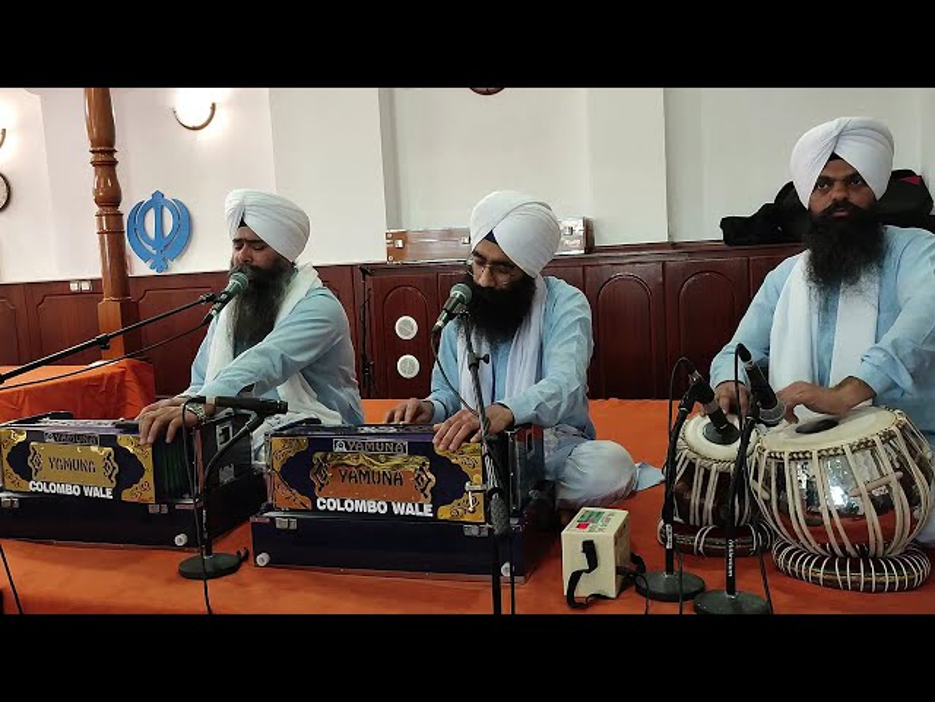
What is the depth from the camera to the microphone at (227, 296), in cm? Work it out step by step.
Edge pixels: (241, 270), (209, 323)
Physical size across the line of sight ≈ 19.1 cm
Apparent size = √((241 - 209)² + (323 - 270)²) = 62 px
Focal length ≈ 810 px
Distance = focal length · physical size / apparent size = 810 · 19.1 / 62 = 249.5 cm
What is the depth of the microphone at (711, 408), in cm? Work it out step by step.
Edge pixels: (690, 374), (735, 442)
Physical size across the line of sight ≈ 19.9 cm
Apparent size = √((735 - 690)² + (442 - 374)²) = 82 px
Distance = focal length · physical size / apparent size = 810 · 19.9 / 82 = 196.6 cm
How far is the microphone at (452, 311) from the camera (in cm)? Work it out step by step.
Edge pixels: (462, 282), (437, 333)
Physical size across the line of sight ≈ 12.6 cm
Apparent size = √((462 - 437)² + (333 - 282)²) = 57 px
Distance = focal length · physical size / apparent size = 810 · 12.6 / 57 = 179.1 cm
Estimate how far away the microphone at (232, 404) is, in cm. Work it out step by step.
Edge pixels: (188, 399), (287, 409)
Physical size across the line of sight ≈ 24.3 cm
Apparent size = √((287 - 188)² + (409 - 399)²) = 100 px
Distance = focal length · physical size / apparent size = 810 · 24.3 / 100 = 196.8 cm
